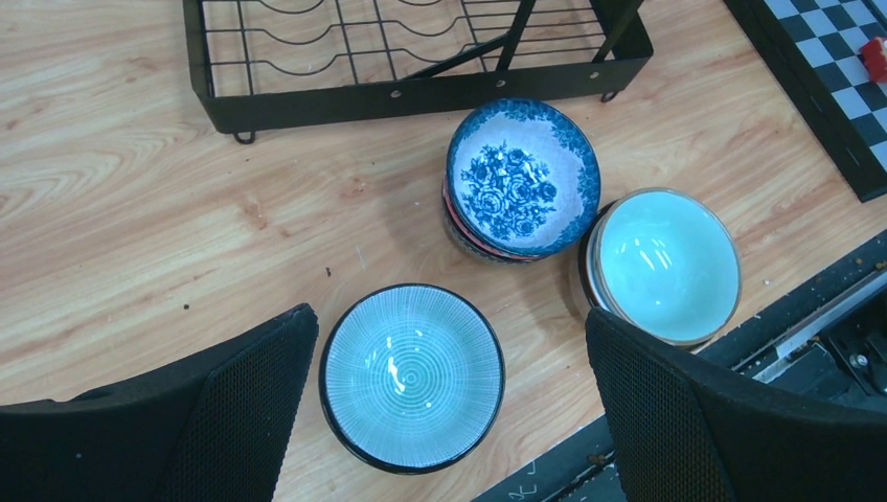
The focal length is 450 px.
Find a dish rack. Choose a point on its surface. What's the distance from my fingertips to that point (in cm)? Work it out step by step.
Where the fingertips would meet: pixel (449, 312), depth ≈ 14.9 cm
Dish rack: pixel (300, 62), depth ≈ 43.6 cm
Ahead = object depth - fingertip depth = 43.6 - 14.9 = 28.7 cm
Right of the fingertips ≈ -14.6 cm
Down from the fingertips ≈ -20.7 cm
Straight-line distance = √(ahead² + right² + down²) = √(28.7² + (-14.6)² + (-20.7)²) = 38.3 cm
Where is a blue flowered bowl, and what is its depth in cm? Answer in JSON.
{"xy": [522, 161], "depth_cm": 37.3}
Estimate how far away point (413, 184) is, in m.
0.416
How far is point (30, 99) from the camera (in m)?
0.380
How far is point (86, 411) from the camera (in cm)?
5.7
